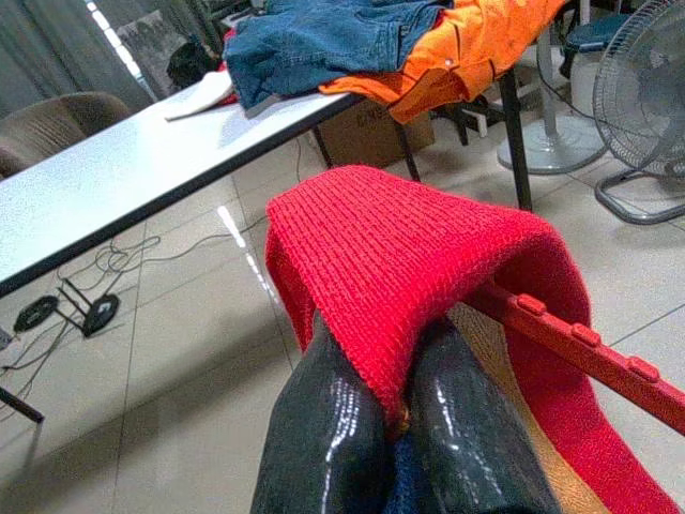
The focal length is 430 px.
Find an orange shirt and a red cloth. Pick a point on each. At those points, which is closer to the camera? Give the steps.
Orange shirt: at (482, 36), depth: about 72.6 cm
Red cloth: at (379, 251), depth: about 7.4 cm
Depths: 7.4 < 72.6
Closer: red cloth
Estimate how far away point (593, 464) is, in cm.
11.7
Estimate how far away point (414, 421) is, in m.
0.060
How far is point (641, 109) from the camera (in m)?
1.063
